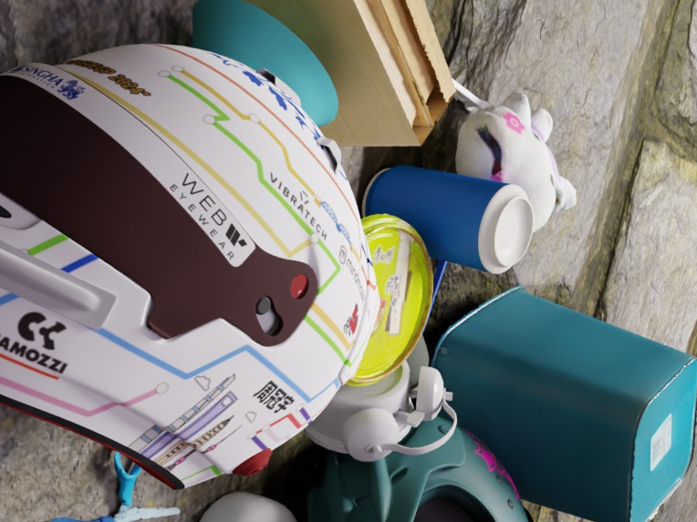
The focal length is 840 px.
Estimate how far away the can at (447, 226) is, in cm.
76.3
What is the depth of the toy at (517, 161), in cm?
84.9
